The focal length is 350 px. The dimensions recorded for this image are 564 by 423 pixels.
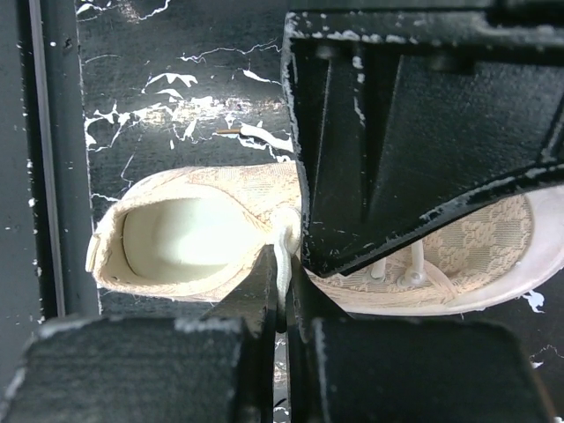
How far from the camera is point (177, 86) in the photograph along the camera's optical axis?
0.233 meters

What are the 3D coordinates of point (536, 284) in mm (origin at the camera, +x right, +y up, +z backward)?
(123, -34, -167)

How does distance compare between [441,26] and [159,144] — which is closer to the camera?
[441,26]

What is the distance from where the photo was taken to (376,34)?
6.5cm

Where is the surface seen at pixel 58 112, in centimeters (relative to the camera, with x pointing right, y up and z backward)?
(-16.5, 7.5, -24.8)

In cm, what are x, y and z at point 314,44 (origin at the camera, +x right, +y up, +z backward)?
(0.7, 4.0, -8.1)

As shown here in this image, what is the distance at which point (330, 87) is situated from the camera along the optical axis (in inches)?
3.60

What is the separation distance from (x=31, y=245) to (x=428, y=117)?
0.911 feet

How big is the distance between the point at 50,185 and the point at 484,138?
280 millimetres

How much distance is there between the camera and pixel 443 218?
7.7 centimetres

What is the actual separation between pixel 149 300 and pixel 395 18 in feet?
0.758

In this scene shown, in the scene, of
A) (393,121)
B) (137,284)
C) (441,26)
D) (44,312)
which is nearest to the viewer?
(441,26)

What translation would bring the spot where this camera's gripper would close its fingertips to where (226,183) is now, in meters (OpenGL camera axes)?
(-0.025, 0.034, -0.007)

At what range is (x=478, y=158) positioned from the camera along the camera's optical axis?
68 millimetres

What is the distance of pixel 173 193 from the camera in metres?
0.152

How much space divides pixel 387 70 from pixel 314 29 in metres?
0.019

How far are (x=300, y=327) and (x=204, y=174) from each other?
0.358 ft

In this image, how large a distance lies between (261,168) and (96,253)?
8.1cm

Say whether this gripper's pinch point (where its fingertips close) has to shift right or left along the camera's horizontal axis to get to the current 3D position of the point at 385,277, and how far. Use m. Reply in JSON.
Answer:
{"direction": "right", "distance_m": 0.050}

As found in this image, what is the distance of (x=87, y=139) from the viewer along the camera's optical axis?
24.1cm

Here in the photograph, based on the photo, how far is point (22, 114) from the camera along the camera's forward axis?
9.62 inches

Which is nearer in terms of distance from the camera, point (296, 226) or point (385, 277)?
point (296, 226)

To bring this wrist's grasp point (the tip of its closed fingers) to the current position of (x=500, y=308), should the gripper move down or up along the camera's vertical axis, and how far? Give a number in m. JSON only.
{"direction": "down", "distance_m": 0.039}

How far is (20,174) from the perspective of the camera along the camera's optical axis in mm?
245

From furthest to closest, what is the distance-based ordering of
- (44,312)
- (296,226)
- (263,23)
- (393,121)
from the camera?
(44,312)
(263,23)
(296,226)
(393,121)

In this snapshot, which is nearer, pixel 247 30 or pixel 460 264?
pixel 460 264

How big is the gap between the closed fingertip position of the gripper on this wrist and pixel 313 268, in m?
0.029
